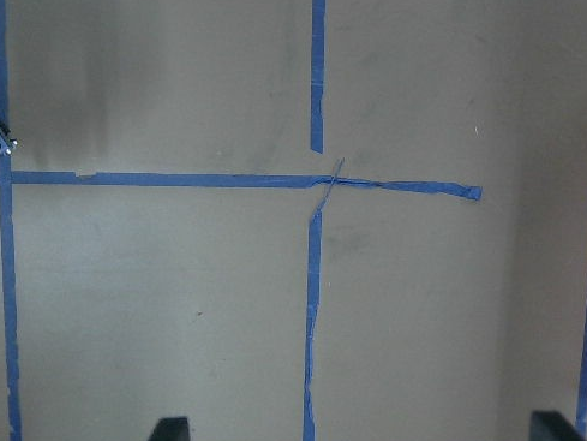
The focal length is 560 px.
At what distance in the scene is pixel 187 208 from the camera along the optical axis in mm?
446

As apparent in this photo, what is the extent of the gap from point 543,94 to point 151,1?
0.314 metres

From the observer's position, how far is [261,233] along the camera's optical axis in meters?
0.449

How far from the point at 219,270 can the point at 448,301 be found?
0.190 meters

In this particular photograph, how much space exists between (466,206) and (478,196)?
0.040ft

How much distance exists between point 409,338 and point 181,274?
19.5cm

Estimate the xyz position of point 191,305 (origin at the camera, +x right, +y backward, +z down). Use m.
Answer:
(-0.083, -0.455, 0.069)

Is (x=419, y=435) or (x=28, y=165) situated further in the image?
(x=419, y=435)

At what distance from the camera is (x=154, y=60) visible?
43.3 cm

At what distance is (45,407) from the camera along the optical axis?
46.4 cm

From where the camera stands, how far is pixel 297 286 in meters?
0.455

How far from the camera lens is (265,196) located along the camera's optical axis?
1.463 ft

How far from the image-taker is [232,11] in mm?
429

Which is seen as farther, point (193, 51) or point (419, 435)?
point (419, 435)

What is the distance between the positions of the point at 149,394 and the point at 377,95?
0.306 m

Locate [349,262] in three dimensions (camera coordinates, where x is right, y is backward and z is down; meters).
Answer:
(0.046, -0.453, 0.034)

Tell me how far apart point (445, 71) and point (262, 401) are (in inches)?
12.10

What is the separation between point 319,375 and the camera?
463mm

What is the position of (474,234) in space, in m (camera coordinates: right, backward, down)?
(0.148, -0.451, 0.012)

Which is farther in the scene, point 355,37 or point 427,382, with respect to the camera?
point 427,382

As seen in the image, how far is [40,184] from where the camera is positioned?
443 mm
